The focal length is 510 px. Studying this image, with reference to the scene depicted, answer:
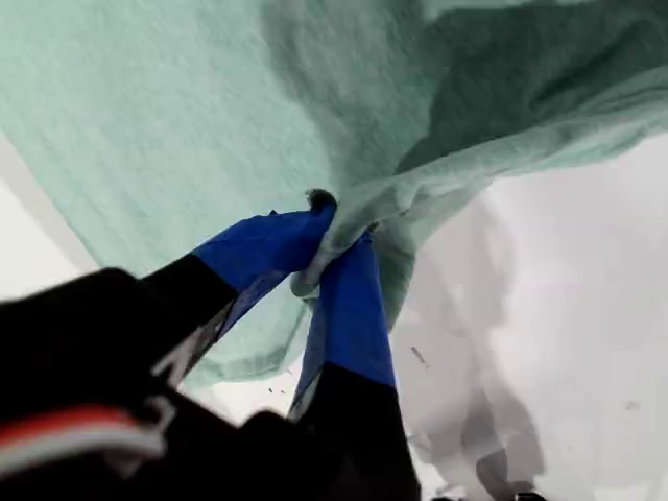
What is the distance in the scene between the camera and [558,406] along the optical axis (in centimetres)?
24.7

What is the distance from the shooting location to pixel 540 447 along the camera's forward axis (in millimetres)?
267

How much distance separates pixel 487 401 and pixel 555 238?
0.102 metres

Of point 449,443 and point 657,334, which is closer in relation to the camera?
point 657,334

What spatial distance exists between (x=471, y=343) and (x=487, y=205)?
2.98 inches

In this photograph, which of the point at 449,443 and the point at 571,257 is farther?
the point at 449,443

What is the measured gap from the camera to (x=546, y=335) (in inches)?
8.88

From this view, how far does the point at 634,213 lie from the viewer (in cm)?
18.5

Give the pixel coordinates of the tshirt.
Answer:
(158, 116)

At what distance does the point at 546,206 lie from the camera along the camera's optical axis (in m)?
0.192

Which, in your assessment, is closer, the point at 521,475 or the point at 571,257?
the point at 571,257

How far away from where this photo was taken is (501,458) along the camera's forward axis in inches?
11.12

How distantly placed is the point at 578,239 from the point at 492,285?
39 mm

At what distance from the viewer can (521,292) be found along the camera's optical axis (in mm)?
217

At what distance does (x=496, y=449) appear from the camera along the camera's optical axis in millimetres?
280

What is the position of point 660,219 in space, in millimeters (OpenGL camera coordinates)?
(117, 11, -184)

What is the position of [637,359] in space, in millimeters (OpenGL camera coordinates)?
(130, -46, -220)

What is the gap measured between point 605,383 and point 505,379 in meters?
0.042
